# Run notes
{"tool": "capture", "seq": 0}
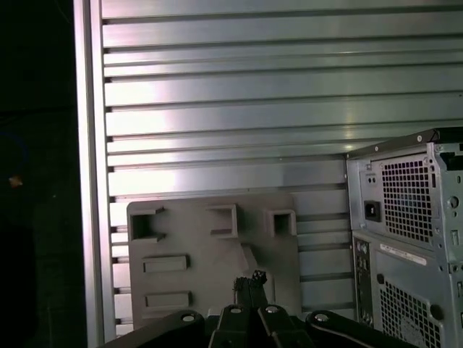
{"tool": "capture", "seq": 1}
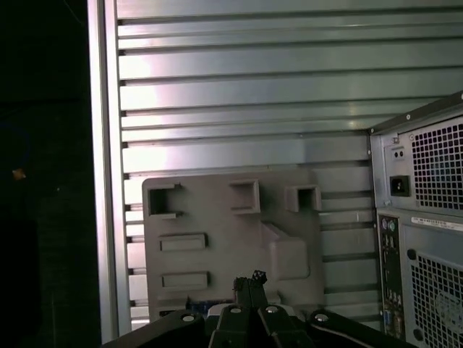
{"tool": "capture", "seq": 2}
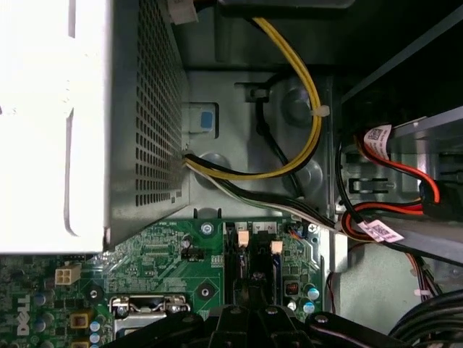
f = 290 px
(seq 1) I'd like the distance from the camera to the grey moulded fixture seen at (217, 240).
It's about 35.4 cm away.
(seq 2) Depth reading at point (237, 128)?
21.3 cm.
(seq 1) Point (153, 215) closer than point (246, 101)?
yep
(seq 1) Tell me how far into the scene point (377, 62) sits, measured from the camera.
It's about 37.4 cm away.
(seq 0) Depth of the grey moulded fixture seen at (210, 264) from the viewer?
That's 36.9 cm.
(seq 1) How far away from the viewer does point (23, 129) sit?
The depth is 118.4 cm.
